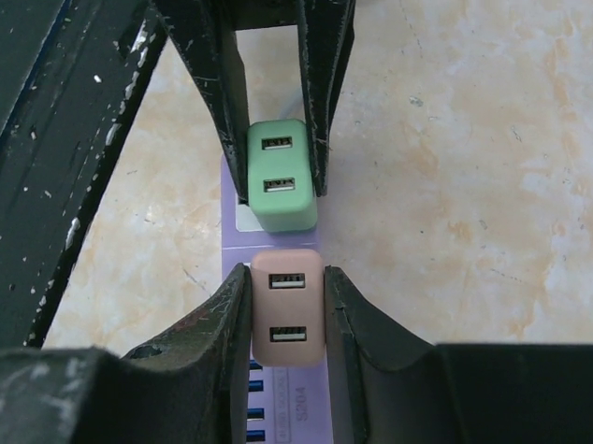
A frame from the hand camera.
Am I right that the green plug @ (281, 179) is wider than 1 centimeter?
yes
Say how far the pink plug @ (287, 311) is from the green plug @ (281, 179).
5.3 centimeters
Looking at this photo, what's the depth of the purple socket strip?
20.7 centimeters
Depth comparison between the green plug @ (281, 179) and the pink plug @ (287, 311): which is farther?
the green plug
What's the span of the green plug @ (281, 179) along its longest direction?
4.5 centimeters
